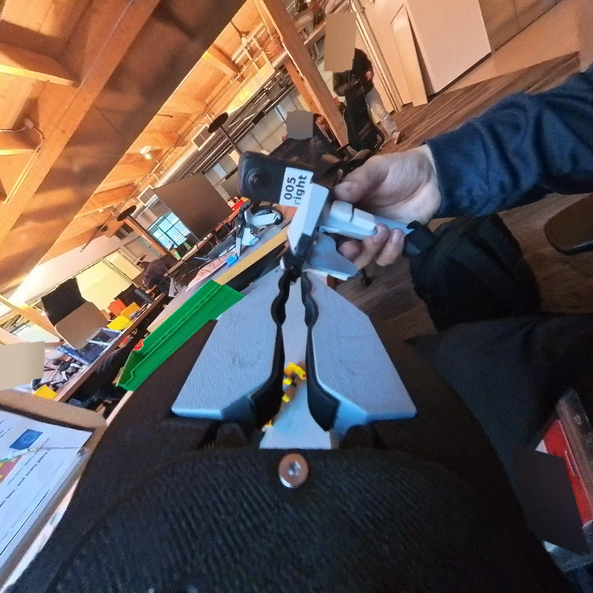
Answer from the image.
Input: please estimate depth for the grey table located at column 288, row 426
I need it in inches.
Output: 10.6 in
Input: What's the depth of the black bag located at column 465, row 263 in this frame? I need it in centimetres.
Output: 71.3 cm
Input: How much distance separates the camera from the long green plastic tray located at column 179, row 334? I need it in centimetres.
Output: 51.0 cm
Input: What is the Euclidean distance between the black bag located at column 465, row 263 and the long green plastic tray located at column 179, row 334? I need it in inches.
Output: 30.4 in
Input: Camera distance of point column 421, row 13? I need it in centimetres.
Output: 385.1 cm
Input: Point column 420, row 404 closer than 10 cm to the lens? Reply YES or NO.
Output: YES
